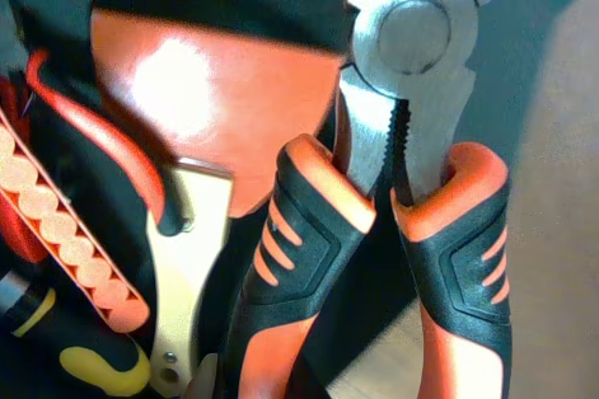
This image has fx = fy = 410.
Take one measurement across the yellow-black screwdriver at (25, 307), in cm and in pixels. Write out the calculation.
Real span: about 2.1 cm
Edges: (11, 331), (39, 286)
Span in the image = sqrt((39 - 11)^2 + (331 - 286)^2) = 53 px
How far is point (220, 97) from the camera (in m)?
0.157
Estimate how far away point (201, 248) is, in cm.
17.9
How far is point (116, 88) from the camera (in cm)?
16.1
